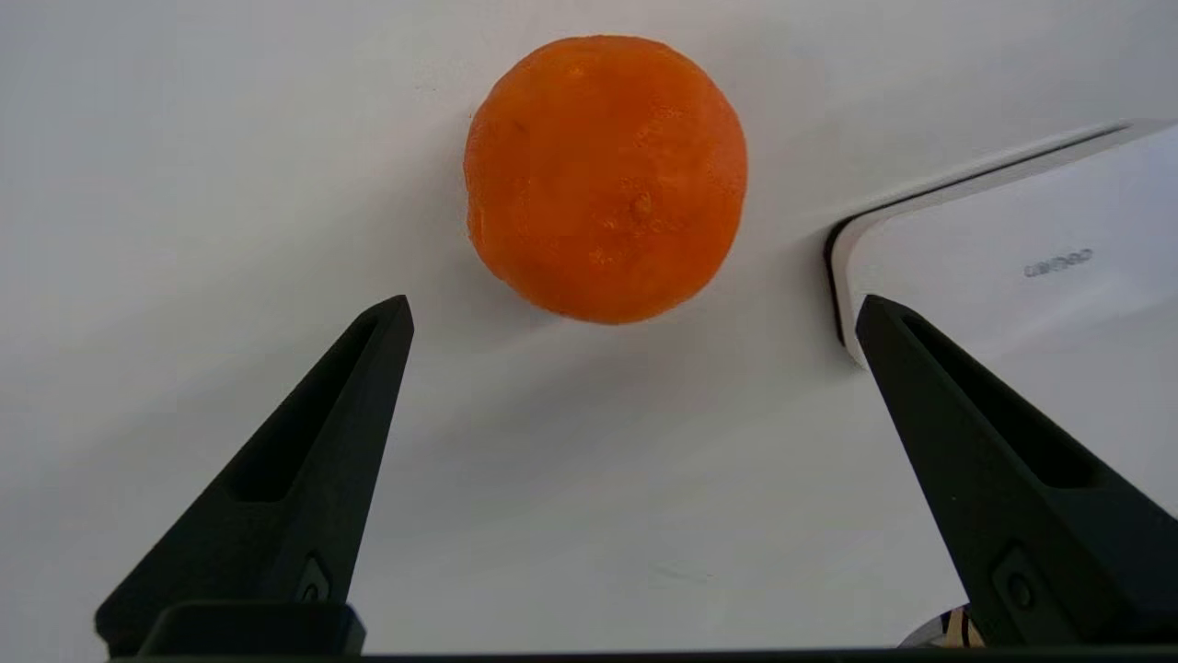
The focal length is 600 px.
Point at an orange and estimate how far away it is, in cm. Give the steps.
Location: (606, 180)
Opposite edges: (606, 35), (606, 323)
Apparent size = 323 - 35 = 288 px
Physical size ≈ 6.5 cm
Distance from the camera = focal length · physical size / apparent size = 600 · 6.5 / 288 = 13.5 cm
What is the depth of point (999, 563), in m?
0.081
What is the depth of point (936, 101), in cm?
20.1
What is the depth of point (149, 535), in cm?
22.1
